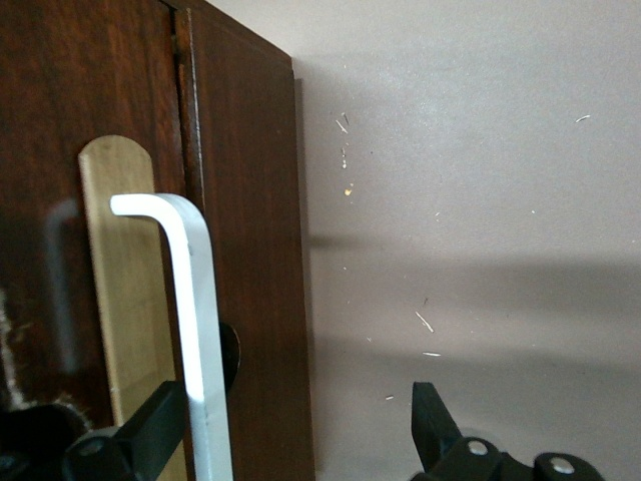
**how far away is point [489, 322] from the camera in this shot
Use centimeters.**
Looks like 24.3 cm.

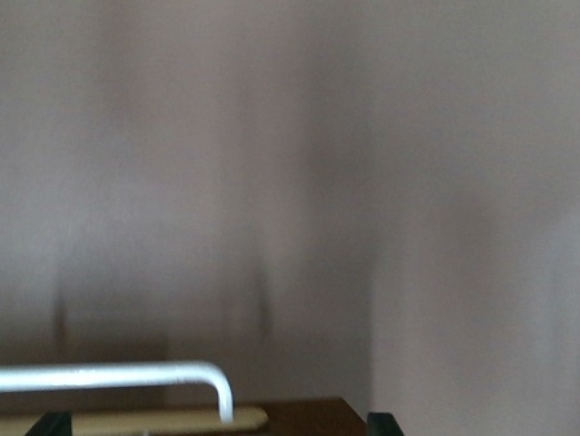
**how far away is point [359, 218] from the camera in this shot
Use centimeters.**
Looks like 44.5 cm.

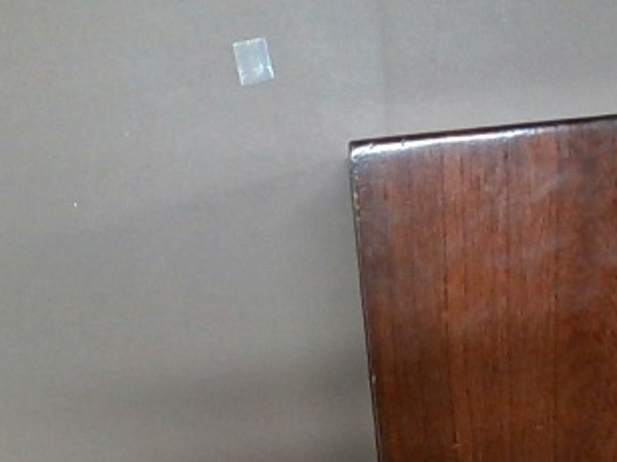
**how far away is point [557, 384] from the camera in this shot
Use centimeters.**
Looks like 36.7 cm.

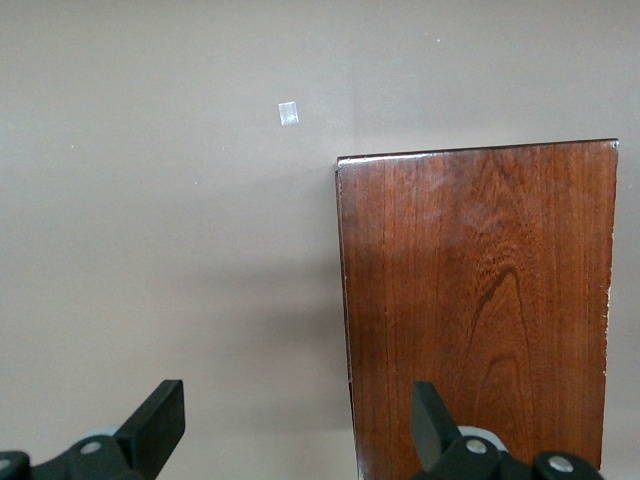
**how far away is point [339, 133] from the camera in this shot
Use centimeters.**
Looks like 54.9 cm.

